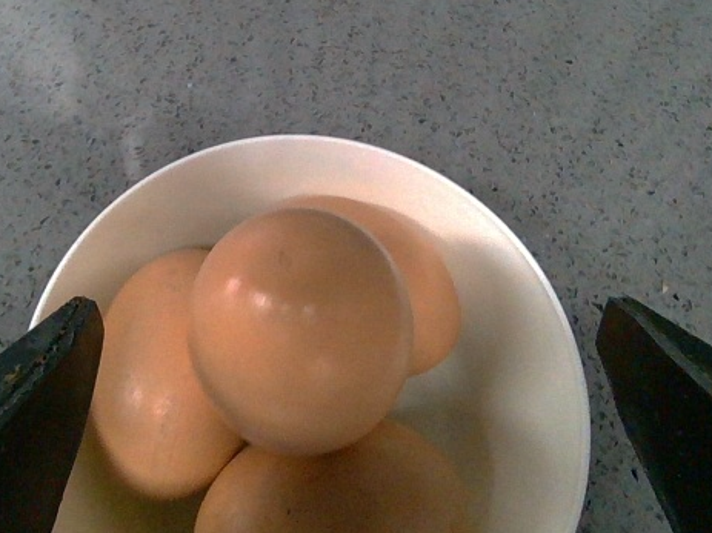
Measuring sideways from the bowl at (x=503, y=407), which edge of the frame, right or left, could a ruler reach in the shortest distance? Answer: right
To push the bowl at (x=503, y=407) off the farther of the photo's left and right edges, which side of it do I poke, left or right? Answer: right
